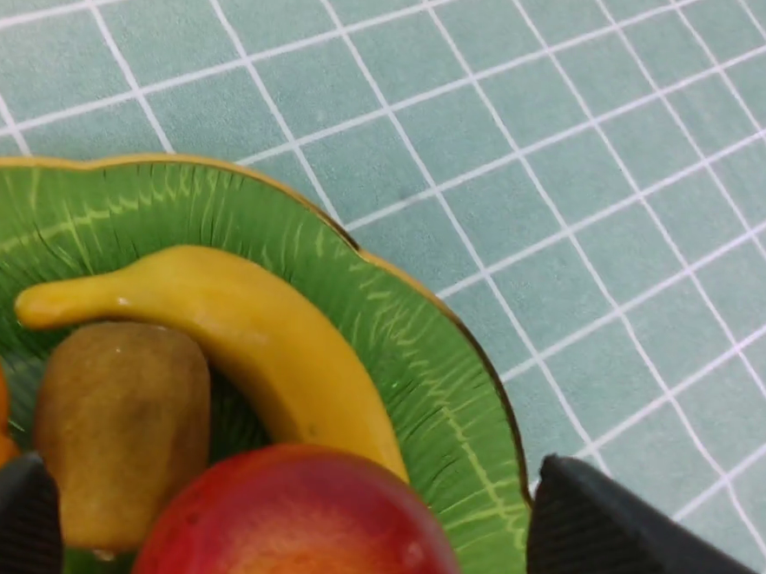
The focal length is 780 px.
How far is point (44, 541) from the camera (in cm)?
11.2
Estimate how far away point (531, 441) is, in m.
0.302
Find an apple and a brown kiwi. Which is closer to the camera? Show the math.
Apple: pixel (295, 537), depth ≈ 16.3 cm
Brown kiwi: pixel (122, 424), depth ≈ 20.6 cm
Compare the depths: 16.3 < 20.6
Answer: apple
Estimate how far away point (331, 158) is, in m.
0.317
